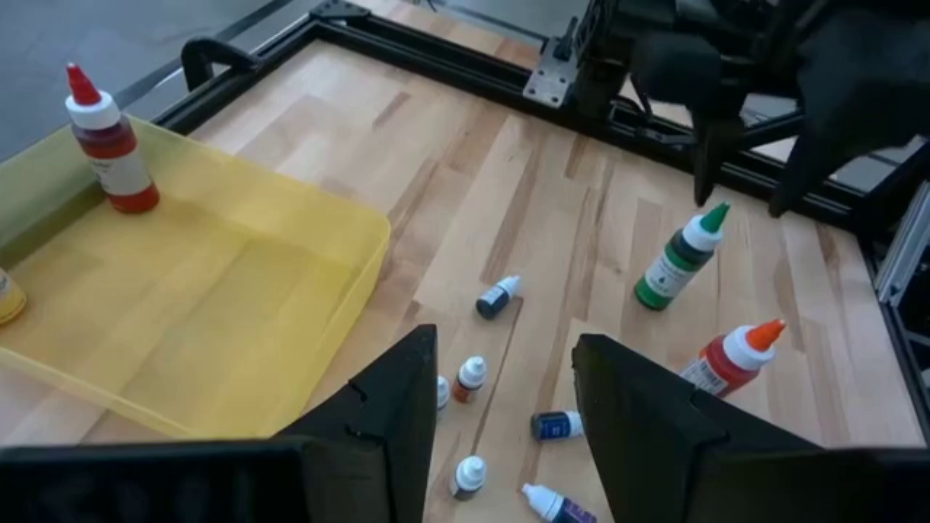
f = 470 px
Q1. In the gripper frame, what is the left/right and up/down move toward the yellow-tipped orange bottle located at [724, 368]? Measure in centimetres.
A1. Move 16.0 centimetres right and 11.5 centimetres down.

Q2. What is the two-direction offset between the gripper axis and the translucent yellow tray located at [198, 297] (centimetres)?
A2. Shift 21.5 centimetres left and 8.7 centimetres down.

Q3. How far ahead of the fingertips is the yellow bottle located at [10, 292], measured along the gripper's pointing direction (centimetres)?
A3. Close to 18.4 centimetres.

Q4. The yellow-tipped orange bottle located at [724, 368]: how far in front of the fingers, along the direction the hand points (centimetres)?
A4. 17.4 centimetres.

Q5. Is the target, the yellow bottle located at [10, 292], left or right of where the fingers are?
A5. Should be left.

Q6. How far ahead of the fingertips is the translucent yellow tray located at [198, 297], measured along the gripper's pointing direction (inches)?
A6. About 8.9 inches along the axis.

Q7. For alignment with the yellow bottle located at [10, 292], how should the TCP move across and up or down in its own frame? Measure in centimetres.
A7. Move the gripper 31.2 centimetres left and 6.6 centimetres down.

